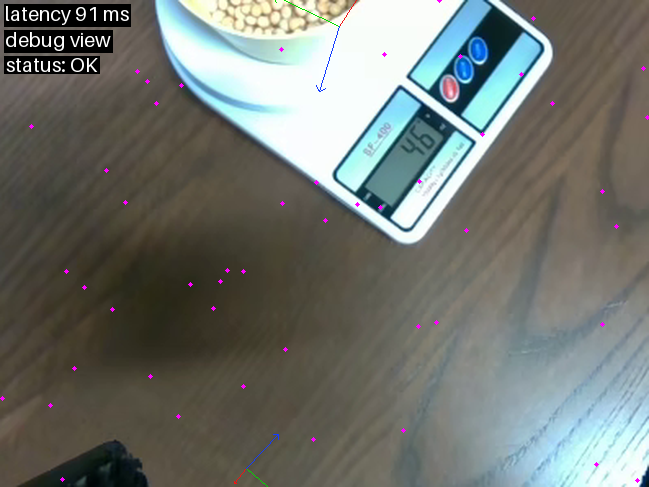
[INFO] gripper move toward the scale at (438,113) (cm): right 2.5, up 3.1, forward 25.2
